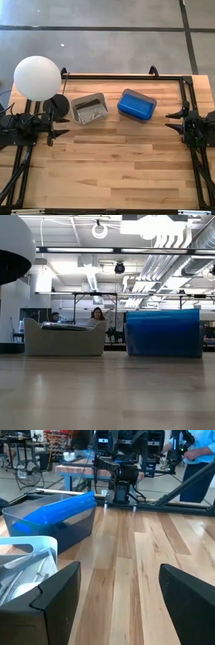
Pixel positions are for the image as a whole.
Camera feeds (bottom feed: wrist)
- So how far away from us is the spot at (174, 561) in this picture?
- Approximately 429 mm
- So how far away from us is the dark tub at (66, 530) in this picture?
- Approximately 431 mm
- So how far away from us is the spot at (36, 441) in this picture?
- Approximately 3714 mm
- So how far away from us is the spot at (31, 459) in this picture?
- Approximately 3841 mm
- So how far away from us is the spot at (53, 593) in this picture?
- Approximately 67 mm
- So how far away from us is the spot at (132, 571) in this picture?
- Approximately 386 mm
